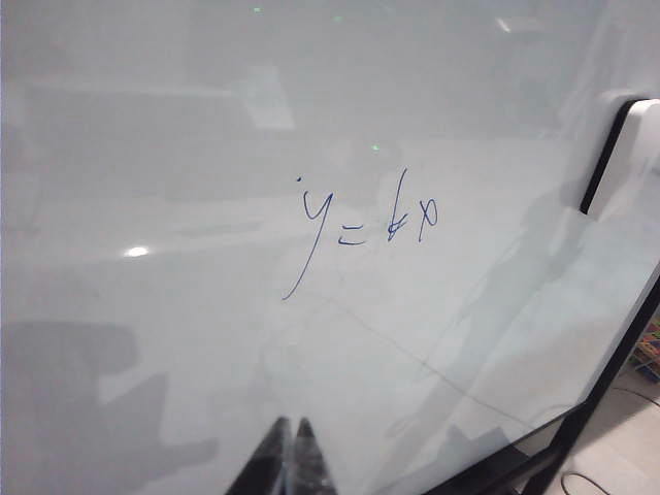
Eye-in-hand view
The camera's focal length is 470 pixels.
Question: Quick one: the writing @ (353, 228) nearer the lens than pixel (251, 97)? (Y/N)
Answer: N

